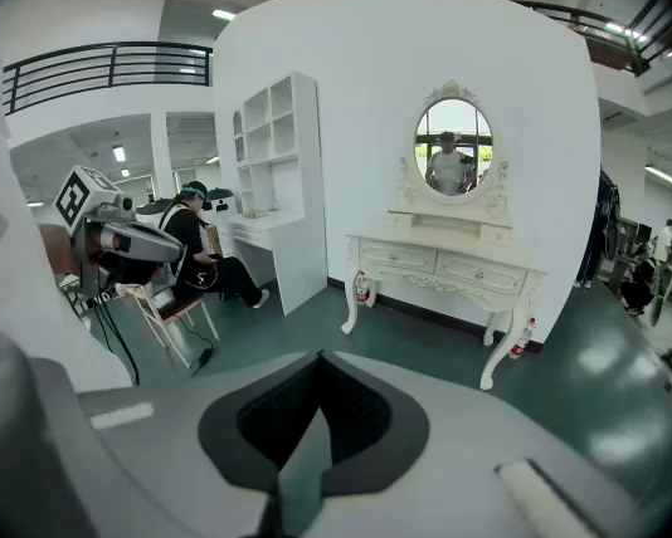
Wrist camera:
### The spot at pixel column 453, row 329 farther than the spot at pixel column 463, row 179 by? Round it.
0.3 metres

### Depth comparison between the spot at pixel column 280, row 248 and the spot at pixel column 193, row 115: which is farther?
the spot at pixel column 193, row 115

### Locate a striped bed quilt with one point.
The camera can't see the striped bed quilt from here.

